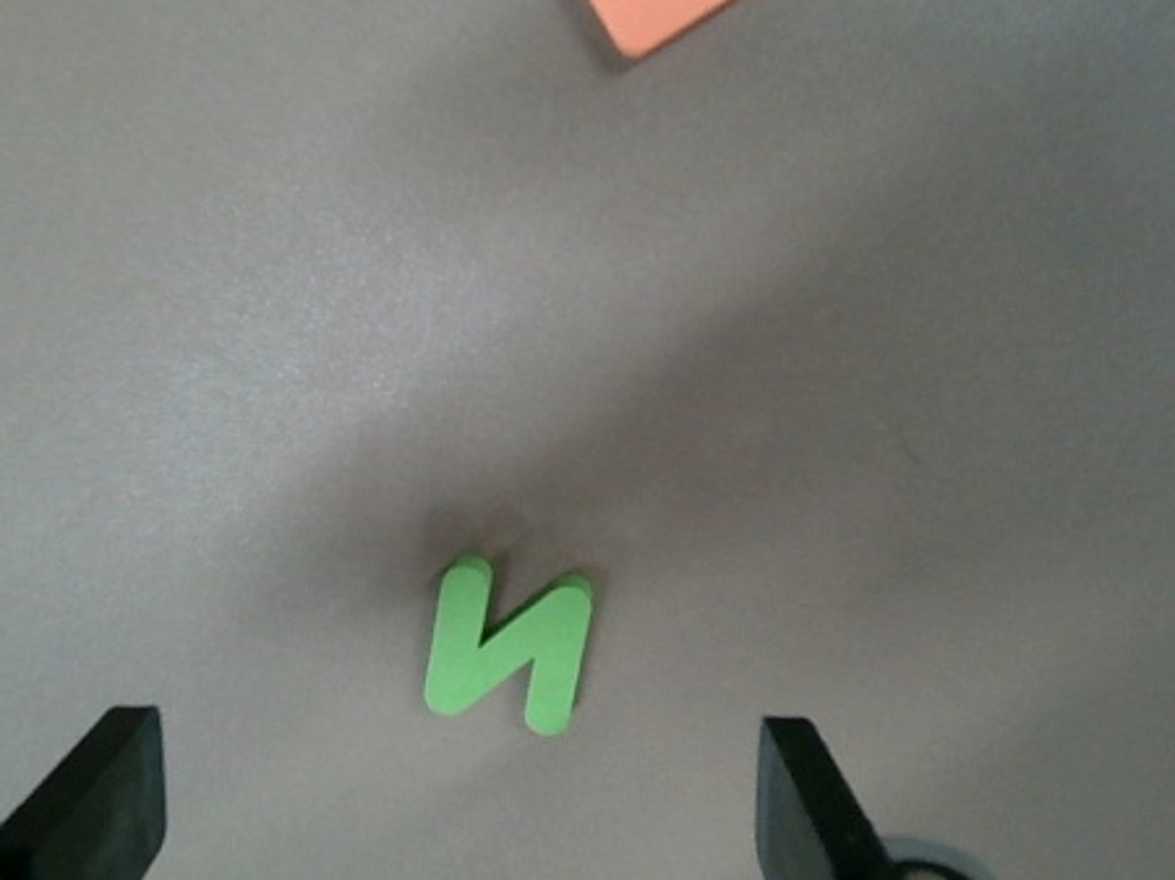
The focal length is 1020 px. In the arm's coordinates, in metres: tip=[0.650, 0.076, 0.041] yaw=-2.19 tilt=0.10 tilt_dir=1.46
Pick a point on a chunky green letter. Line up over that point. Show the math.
Chunky green letter: pixel (544, 633)
Spot straight below the gripper: (490, 665)
Offset right in the picture ≈ 0.011 m
Offset up in the picture ≈ 0.008 m
Picture right, in the arm's axes = (cos(yaw), sin(yaw)) = (cos(-2.19), sin(-2.19)) = (-0.580, -0.814)
Picture up, in the arm's axes = (-sin(yaw), cos(yaw)) = (0.814, -0.580)
Move = offset right × picture right + offset up × picture up = 0.011 × (-0.580, -0.814) + 0.008 × (0.814, -0.580) = (0.000, -0.014) m
New position = tip + move = (0.650, 0.076) + (0.000, -0.014) = (0.650, 0.062) m
Length of the move = √(0.000² + (-0.014)²) = 0.014 m
Lined up before moving (within 0.02 m)? 0.014 < 0.02, so yes
